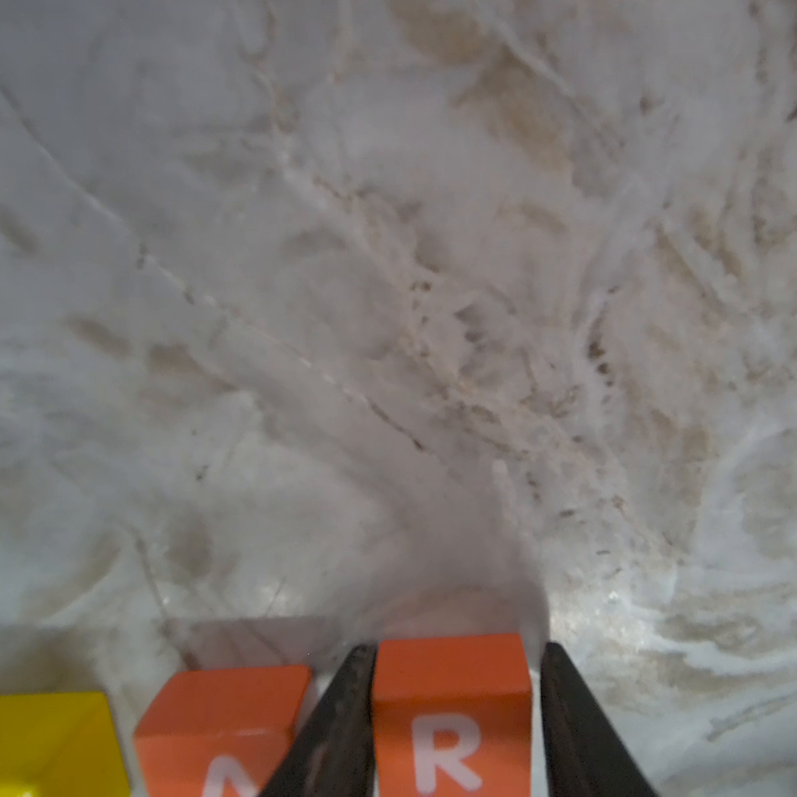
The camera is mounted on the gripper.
Is the tool tip left of the orange oblong block located at (214, 732)? Yes or no? -> no
